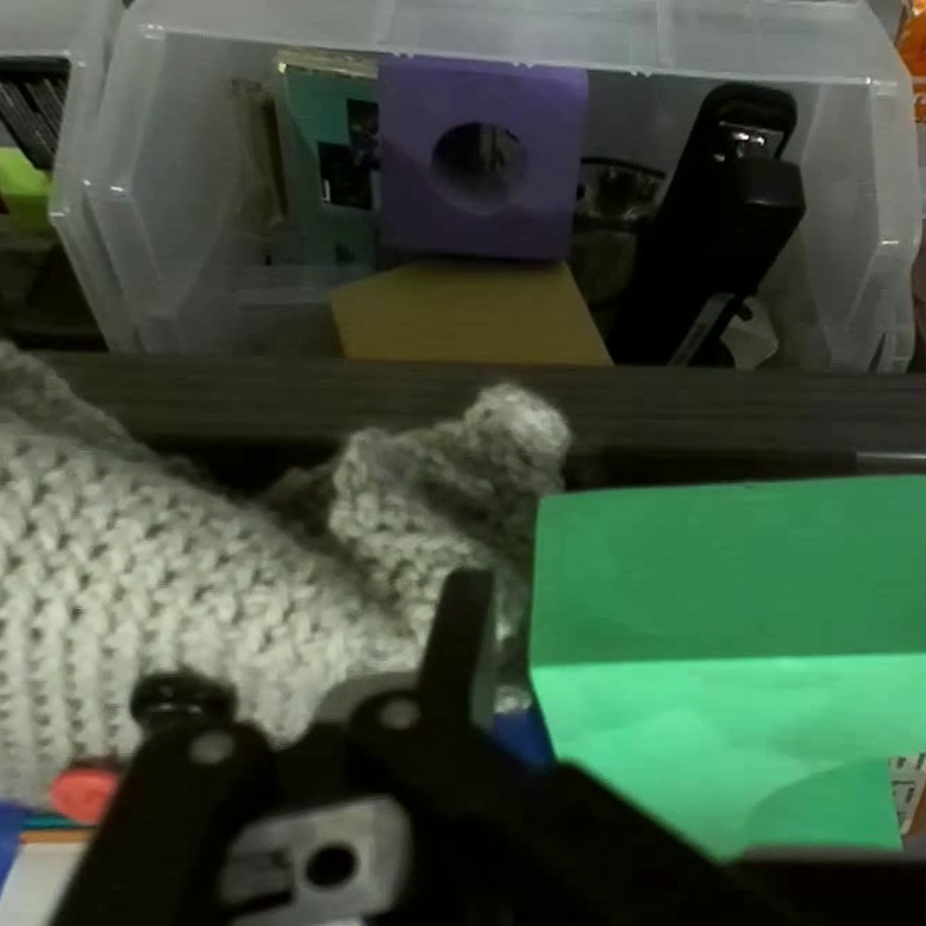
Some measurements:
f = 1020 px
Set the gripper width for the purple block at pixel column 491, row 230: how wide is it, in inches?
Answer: around 2.9in
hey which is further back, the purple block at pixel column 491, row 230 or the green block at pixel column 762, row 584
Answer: the purple block
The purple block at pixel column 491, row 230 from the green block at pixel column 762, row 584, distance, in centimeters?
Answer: around 27.7cm
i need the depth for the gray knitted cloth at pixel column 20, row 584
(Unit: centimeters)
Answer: around 16.6cm
